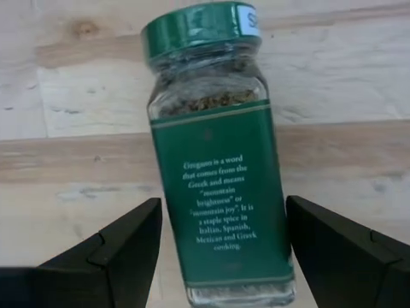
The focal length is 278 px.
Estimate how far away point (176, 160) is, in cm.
9.7
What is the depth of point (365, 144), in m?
0.130
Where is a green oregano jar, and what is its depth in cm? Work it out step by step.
Position in the image: (218, 154)
Edge pixels: (160, 167), (276, 149)
Span in pixels = √((276 - 160)² + (167 - 149)²) = 117 px
Actual span ≈ 4.1 cm
Distance = focal length · actual span / span in pixels = 278 · 4.1 / 117 = 9.7 cm
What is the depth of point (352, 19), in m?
0.123
